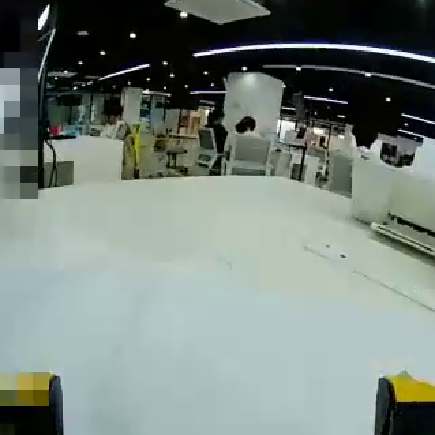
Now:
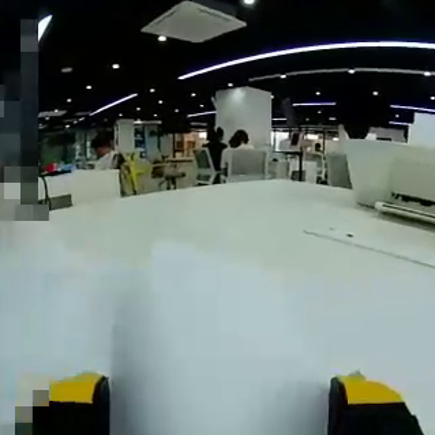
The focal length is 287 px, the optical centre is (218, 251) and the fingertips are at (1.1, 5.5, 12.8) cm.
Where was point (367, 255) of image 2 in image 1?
[354, 279]
